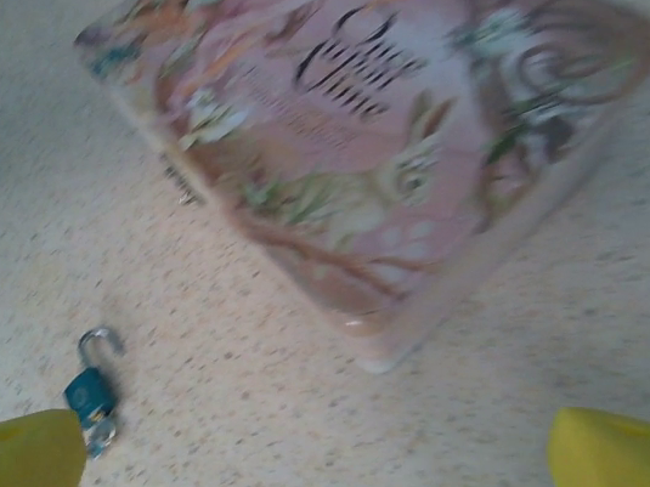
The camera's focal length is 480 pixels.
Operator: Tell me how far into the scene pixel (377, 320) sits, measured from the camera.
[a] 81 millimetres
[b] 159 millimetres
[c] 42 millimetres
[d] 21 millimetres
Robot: b
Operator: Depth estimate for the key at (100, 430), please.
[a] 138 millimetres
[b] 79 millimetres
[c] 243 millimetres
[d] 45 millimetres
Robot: c
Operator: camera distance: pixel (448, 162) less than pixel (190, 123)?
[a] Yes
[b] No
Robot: a
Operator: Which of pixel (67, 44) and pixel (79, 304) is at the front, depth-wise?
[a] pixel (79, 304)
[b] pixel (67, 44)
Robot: a
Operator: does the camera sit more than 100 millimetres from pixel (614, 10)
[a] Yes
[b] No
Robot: a
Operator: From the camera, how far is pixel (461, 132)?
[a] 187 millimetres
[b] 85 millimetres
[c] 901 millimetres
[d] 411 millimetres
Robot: a
